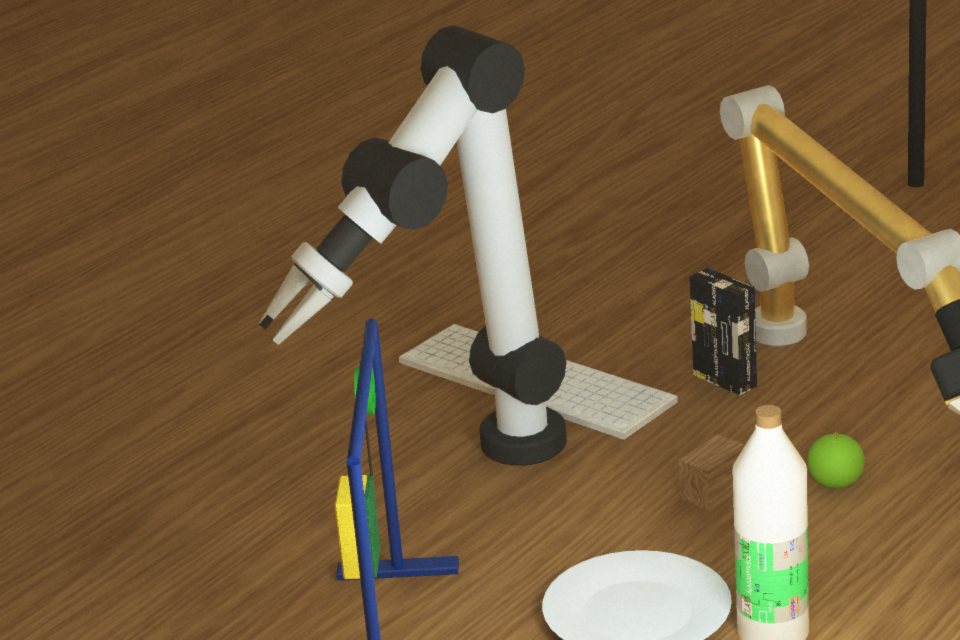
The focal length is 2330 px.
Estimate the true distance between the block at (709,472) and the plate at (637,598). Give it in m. Around 0.24m.
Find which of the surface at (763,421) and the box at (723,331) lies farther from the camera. Probably the box at (723,331).
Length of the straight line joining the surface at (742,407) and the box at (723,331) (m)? About 0.11m.
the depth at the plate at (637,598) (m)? It's 2.97m away.
